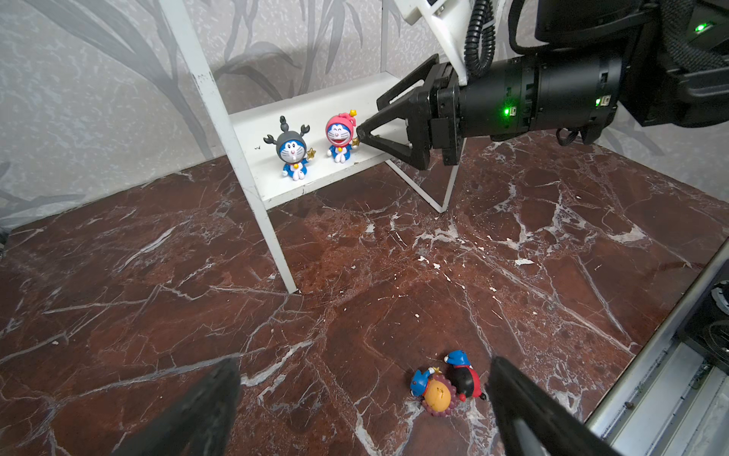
The distance from the camera to the black-red figurine @ (x=463, y=379) is 0.274 metres.
Taking depth into account, point (x=323, y=37) and the orange-headed figurine @ (x=436, y=394) are 0.701 metres apart.
Point (x=456, y=295) sits 0.361 metres from the camera.
Relative to the camera, the grey-headed figurine @ (x=291, y=150) sits at a depth of 0.245 metres.
A string stretched from the pink-headed figurine @ (x=340, y=134) to the black-red figurine @ (x=463, y=379) would measure 0.276 metres.
Of point (x=486, y=49) and point (x=485, y=378), the one with the larger depth is point (x=485, y=378).
